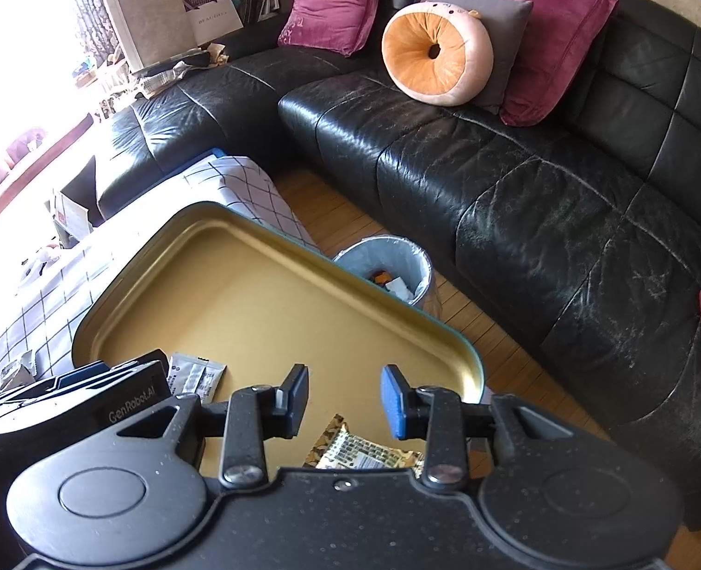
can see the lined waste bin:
True
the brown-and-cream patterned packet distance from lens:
192mm
